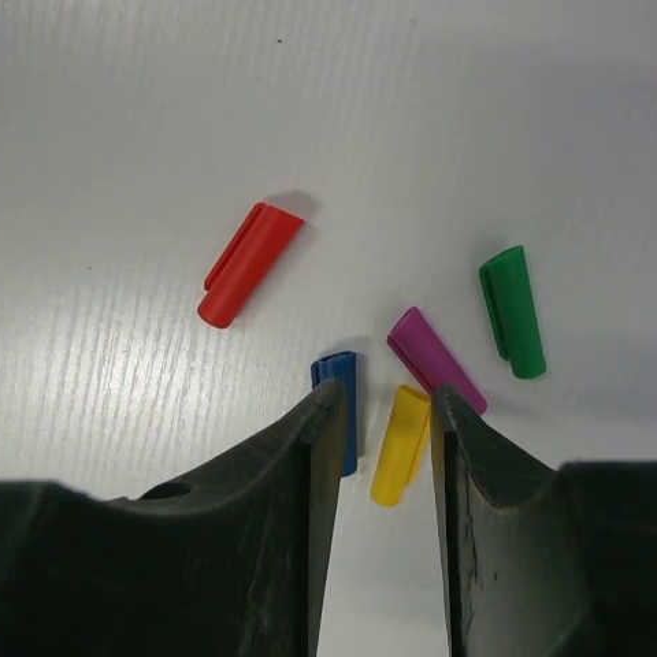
Please, the length of the red cap at [268, 229] in cm? Use a full sentence. The overall length of the red cap at [268, 229] works out to 4.0 cm.
Does the green cap at [505, 284] fit in 3.1 cm of space side to side? Return a boolean. true
Jaw opening for the red cap at [268, 229] in cm? Use a full sentence. The width of the red cap at [268, 229] is 1.4 cm.
